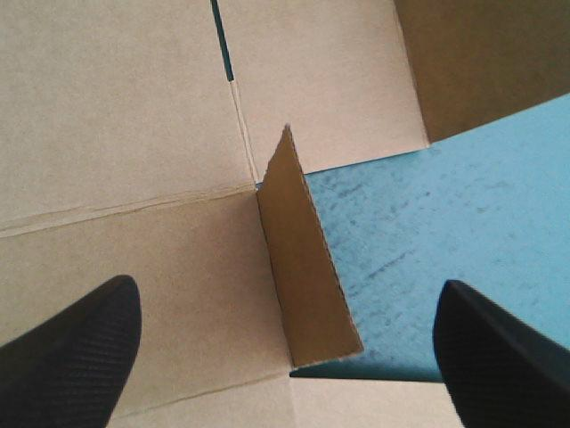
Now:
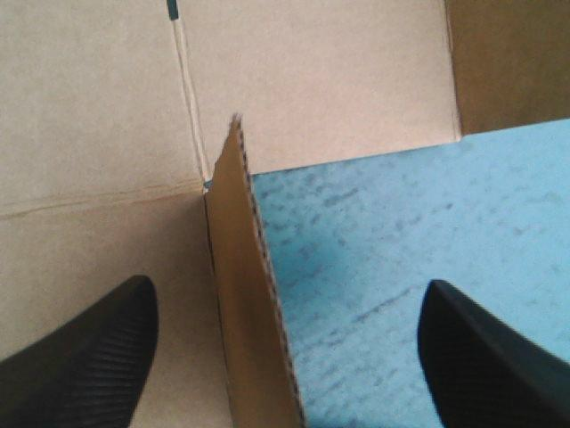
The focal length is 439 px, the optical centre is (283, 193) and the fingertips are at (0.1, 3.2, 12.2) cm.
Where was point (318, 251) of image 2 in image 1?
[337, 229]
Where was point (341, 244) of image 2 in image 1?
[353, 224]
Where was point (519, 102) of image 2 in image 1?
[460, 116]
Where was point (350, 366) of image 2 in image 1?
[366, 310]
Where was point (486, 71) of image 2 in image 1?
[439, 99]
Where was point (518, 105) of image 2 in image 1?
[464, 119]
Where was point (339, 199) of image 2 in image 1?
[349, 192]
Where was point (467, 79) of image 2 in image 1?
[428, 105]
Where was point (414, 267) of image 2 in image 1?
[407, 237]
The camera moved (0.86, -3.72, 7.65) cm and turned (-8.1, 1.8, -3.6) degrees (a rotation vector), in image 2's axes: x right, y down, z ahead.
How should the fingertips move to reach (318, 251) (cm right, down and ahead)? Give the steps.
In image 1: (337, 229)
Lens distortion: small
Without the rotation = (337, 229) rotated by (8.1, -1.8, 3.6) degrees = (323, 170)
Shift in y = 170 - 251 = -81 px
Pixels from centre = 170 - 193 = -23 px
Depth = (focal length × move down - pixels from centre × move ahead) / shift = (439 × (-3.72) - (-23) × 7.65) / (-81) = (-1633.08 - (-175.95)) / (-81) = -1457.13 / (-81) = 18.0 cm
Right of the camera = (x - centre x) × depth / focal length = (318 - 283) × 18.0 / 439 = 1.4 cm
Down from the camera = (y - centre y) × depth / focal length = (251 - 193) × 18.0 / 439 = 2.4 cm
From the fingertips = (right, down, depth) - fingertips = (1.4, 2.4, 18.0) - (0.1, 3.2, 12.2) = (1.3, -0.8, 5.8) cm
Between the fingers? no
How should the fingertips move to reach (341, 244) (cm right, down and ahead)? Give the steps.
In image 1: (353, 224)
Lens distortion: small
Without the rotation = (353, 224) rotated by (8.1, -1.8, 3.6) degrees = (339, 166)
Shift in y = 166 - 244 = -78 px
Pixels from centre = 166 - 193 = -27 px
Depth = (focal length × move down - pixels from centre × move ahead) / shift = (439 × (-3.72) - (-27) × 7.65) / (-78) = (-1633.08 - (-206.55)) / (-78) = -1426.53 / (-78) = 18.3 cm
Right of the camera = (x - centre x) × depth / focal length = (341 - 283) × 18.3 / 439 = 2.4 cm
Down from the camera = (y - centre y) × depth / focal length = (244 - 193) × 18.3 / 439 = 2.1 cm
From the fingertips = (right, down, depth) - fingertips = (2.4, 2.1, 18.3) - (0.1, 3.2, 12.2) = (2.3, -1.1, 6.1) cm
Between the fingers? no
